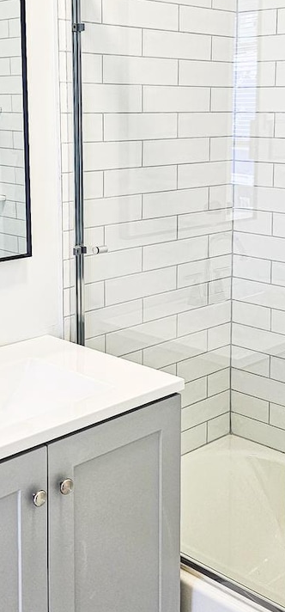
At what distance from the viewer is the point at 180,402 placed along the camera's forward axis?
1854 millimetres

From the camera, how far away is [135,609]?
71.9 inches

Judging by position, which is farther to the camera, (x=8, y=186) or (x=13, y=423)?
(x=8, y=186)

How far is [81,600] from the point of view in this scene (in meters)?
1.69

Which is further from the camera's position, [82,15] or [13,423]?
[82,15]

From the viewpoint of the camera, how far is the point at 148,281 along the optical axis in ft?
7.18

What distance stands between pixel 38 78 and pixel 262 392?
1006 millimetres

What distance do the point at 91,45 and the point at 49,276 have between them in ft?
2.06

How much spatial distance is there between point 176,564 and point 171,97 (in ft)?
3.82

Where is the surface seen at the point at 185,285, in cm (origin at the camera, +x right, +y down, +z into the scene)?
(12, -6, 215)

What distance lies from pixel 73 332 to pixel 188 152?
59 cm

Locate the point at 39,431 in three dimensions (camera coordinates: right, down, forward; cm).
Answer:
(-19, 23, 151)

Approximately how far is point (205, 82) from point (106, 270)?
0.58m

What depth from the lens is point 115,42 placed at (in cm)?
205

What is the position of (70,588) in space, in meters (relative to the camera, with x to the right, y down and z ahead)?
(-0.14, 0.56, 1.65)

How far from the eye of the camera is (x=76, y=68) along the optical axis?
2.04 metres

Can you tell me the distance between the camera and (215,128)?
2029 mm

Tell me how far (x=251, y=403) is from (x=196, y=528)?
35 cm

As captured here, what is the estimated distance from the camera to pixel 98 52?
204 centimetres

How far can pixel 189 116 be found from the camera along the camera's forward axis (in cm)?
205

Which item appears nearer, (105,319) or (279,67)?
(279,67)
